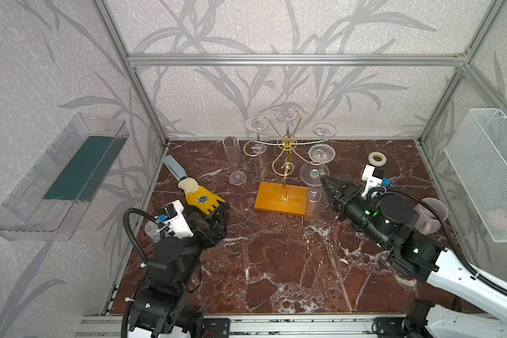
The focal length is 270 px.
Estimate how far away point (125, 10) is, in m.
0.85
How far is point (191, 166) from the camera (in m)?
1.14
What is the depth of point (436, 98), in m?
1.12
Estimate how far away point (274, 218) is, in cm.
98.3
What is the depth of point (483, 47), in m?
0.91
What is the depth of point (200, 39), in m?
0.93
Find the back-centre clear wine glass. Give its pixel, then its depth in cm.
(287, 114), 82.7 cm
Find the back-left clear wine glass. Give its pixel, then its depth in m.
(257, 124), 0.801 m
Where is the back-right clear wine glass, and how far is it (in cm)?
(325, 131), 80.2 cm
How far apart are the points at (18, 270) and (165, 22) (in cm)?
77.3
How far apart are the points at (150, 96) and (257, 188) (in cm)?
56.9
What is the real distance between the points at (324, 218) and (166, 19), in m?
0.85
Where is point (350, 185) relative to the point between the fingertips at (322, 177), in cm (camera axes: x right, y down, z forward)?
5.6, 1.4, -4.8
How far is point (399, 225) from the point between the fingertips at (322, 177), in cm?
22.0
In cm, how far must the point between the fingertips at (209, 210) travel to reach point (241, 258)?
25.4
